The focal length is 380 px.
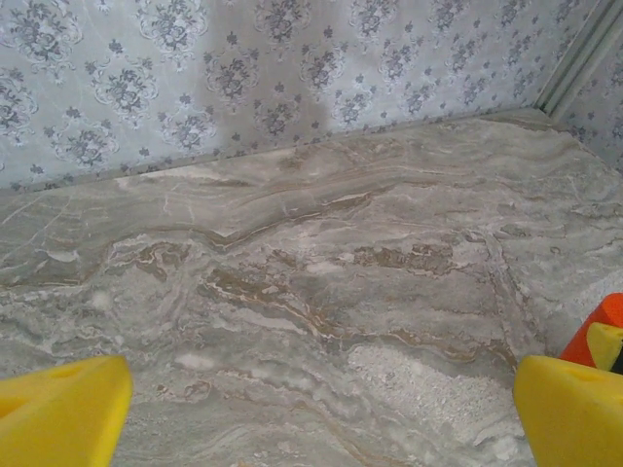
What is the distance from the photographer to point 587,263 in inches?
18.30

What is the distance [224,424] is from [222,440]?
0.037 feet

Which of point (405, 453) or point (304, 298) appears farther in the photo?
point (304, 298)

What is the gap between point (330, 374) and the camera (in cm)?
34.1

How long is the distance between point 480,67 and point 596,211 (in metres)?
0.276

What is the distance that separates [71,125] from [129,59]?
9.9cm

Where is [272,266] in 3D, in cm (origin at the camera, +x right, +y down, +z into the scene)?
(-4.7, 3.4, 40.6)

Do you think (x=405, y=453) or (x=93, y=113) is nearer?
(x=405, y=453)

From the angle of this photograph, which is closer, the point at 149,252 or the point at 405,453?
the point at 405,453

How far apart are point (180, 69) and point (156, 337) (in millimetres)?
282

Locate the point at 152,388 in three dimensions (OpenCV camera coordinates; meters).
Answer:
(-0.136, 0.128, 0.314)

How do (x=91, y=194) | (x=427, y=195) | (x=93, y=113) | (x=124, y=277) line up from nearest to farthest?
(x=124, y=277), (x=93, y=113), (x=91, y=194), (x=427, y=195)

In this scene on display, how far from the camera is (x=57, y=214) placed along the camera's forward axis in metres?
0.414

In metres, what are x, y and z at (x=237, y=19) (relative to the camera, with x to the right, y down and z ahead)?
(-0.084, -0.226, 0.401)

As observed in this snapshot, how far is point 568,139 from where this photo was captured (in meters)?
0.640

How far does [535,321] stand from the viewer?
0.402 m

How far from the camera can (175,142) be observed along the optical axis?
47.8 cm

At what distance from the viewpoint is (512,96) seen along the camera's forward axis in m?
0.687

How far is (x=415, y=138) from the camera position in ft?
1.919

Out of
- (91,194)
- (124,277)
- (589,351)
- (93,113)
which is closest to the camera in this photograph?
(589,351)

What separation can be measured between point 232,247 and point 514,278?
321mm

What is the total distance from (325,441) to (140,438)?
0.472 feet

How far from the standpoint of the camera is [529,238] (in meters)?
0.478
